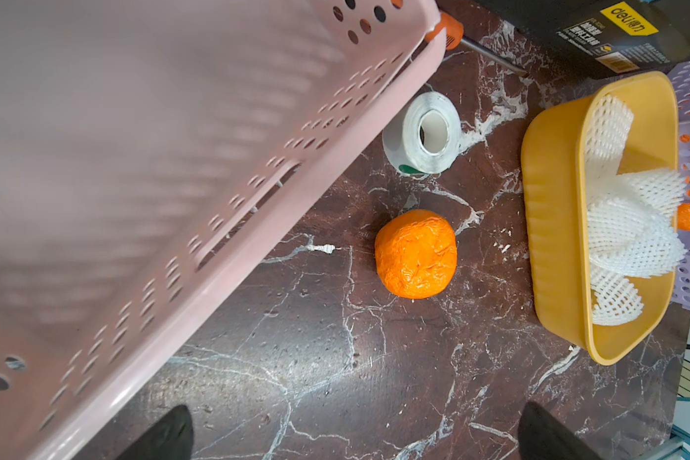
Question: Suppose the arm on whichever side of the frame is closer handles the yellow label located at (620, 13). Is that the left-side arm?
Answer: no

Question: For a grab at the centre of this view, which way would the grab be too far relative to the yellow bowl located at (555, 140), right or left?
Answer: left

